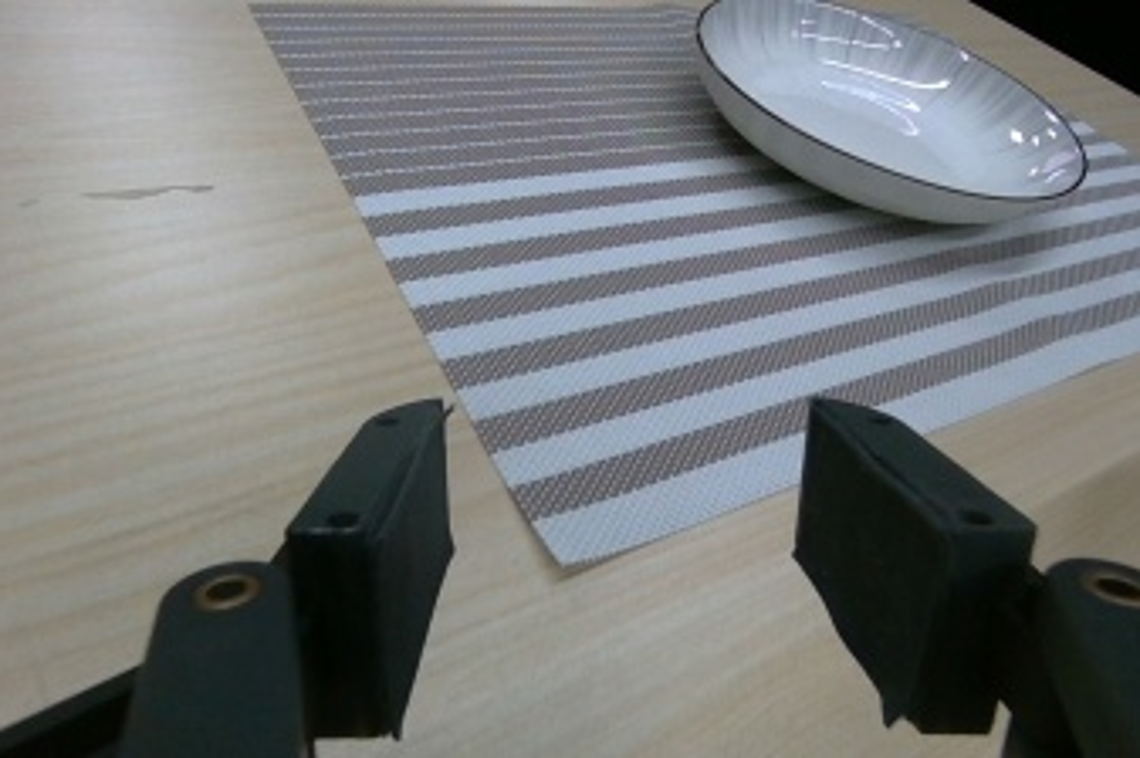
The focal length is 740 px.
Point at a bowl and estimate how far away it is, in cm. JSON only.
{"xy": [854, 93], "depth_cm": 38.3}
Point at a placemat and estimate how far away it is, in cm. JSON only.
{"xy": [654, 292], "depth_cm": 24.6}
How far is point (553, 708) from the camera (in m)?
0.149
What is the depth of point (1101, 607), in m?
0.062
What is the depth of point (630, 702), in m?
0.154
